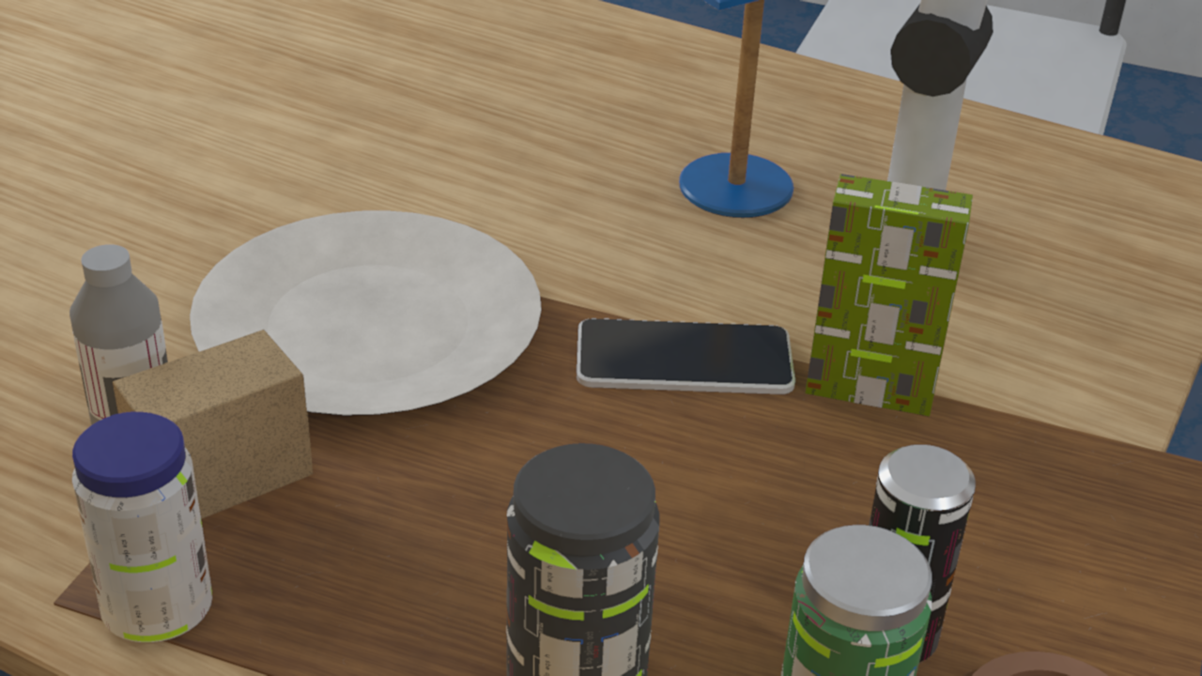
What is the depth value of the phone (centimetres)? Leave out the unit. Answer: 118.2
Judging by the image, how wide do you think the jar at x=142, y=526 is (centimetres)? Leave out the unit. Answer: 6.3
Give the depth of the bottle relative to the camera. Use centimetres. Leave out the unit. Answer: 104.6
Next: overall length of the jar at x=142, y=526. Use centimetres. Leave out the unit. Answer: 13.8
